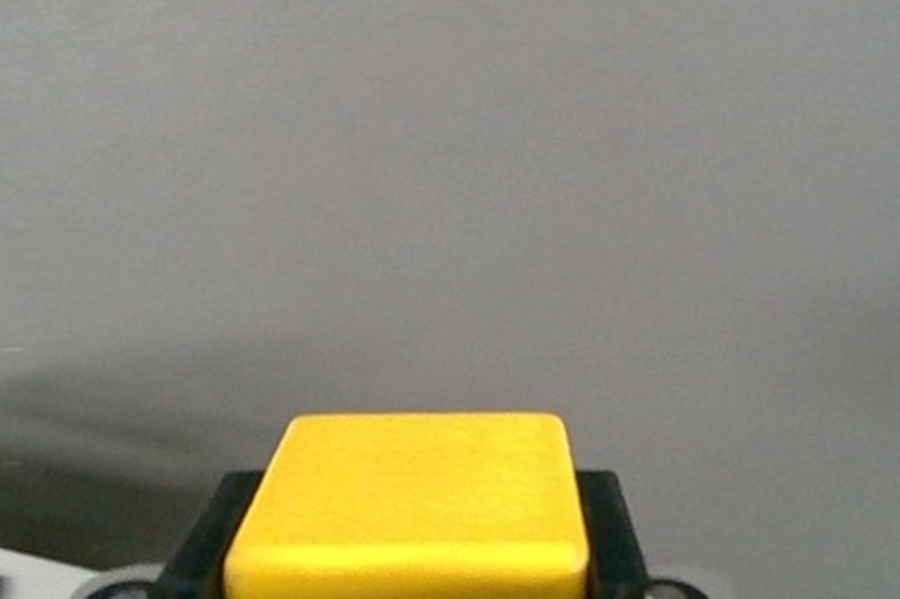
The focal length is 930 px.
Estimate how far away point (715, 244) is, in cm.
48.2
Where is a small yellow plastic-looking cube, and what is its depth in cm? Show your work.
Location: (410, 554)
Edge pixels: (227, 595), (583, 595)
Span in pixels = 583 - 227 = 356 px
Actual span ≈ 4.8 cm
Distance from the camera = focal length × actual span / span in pixels = 930 × 4.8 / 356 = 12.5 cm
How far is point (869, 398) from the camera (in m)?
0.49
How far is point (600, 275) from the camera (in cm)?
48.9
